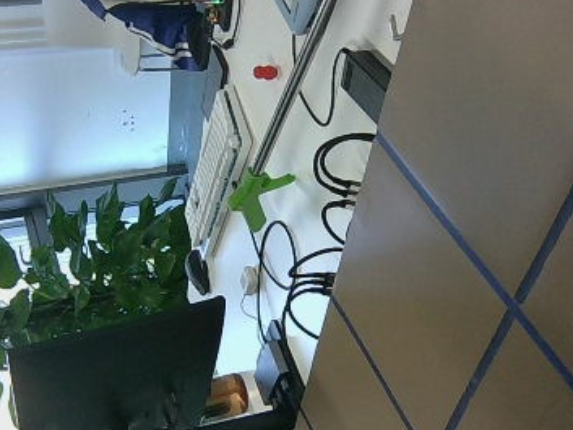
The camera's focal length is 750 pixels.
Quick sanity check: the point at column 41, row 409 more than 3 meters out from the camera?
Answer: No.
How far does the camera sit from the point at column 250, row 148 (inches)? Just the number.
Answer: 51.1
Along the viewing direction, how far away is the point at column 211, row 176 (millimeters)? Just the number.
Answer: 1455
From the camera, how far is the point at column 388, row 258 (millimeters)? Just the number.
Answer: 779
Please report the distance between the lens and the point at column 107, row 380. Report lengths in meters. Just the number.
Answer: 1.131
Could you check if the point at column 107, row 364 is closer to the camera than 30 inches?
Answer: No.
